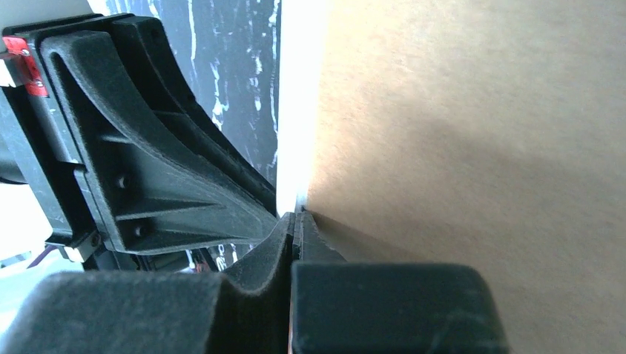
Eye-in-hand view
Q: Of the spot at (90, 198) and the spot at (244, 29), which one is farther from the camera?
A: spot at (244, 29)
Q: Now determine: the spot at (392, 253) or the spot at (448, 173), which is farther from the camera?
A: spot at (392, 253)
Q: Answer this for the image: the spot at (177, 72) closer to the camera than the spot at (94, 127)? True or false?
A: False
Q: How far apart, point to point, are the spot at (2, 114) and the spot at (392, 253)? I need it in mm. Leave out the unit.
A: 148
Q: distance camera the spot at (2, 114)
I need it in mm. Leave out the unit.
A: 114
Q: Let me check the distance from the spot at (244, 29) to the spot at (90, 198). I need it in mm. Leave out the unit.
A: 108
